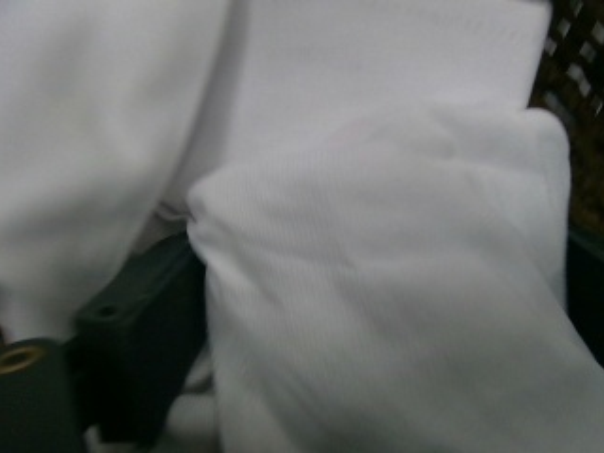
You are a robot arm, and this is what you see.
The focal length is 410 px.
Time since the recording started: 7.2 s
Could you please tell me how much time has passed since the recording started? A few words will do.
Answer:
7.2 s
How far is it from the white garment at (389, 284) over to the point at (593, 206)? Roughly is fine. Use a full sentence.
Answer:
A string stretched from the white garment at (389, 284) to the point at (593, 206) would measure 106 millimetres.
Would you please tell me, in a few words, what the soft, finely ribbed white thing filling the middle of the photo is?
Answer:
A piece of white fabric
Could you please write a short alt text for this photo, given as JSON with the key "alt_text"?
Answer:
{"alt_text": "Close-up, slightly blurry view of pale fabric with dark gripper parts at the edges"}
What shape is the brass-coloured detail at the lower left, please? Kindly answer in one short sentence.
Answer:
It is a round ring, seen as an oval.
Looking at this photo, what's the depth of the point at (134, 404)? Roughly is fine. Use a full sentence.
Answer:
From the viewpoint of this photo, the point at (134, 404) is 66 millimetres away.
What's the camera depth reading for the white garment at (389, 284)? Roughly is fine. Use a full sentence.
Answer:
Looking through the camera, the white garment at (389, 284) is about 67 millimetres away.
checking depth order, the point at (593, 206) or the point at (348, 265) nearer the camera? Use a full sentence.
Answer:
Looking at the point at (593, 206) and the point at (348, 265), the camera sits closer to the point at (348, 265).
